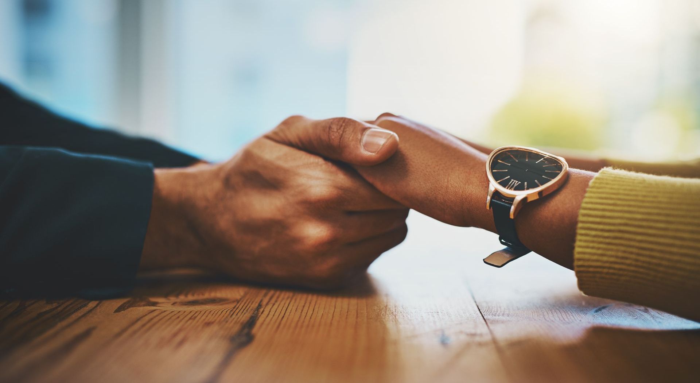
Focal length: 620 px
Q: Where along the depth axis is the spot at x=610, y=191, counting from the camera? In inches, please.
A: 11.2
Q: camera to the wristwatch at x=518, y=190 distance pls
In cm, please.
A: 30.4
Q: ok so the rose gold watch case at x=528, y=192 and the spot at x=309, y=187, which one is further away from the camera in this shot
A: spot at x=309, y=187
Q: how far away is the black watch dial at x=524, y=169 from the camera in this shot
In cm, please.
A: 31.5
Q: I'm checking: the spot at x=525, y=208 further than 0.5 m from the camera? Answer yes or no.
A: No.
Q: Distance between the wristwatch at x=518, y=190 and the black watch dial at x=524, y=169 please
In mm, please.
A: 16
